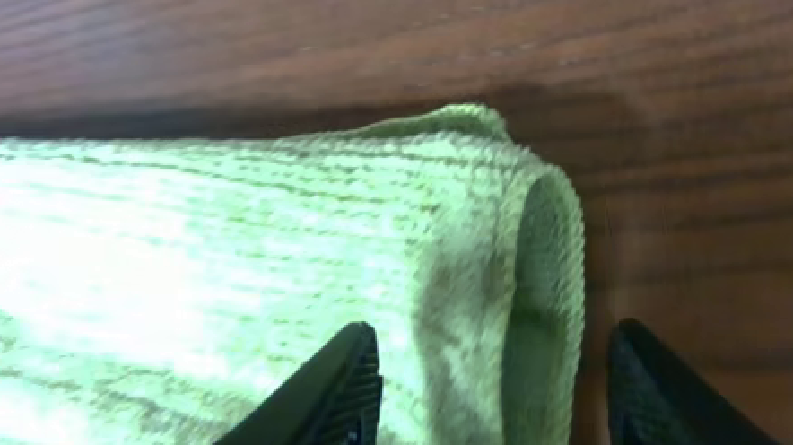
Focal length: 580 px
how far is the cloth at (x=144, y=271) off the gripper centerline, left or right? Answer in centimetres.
7.9cm left
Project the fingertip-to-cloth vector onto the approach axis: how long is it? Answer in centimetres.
3.8cm
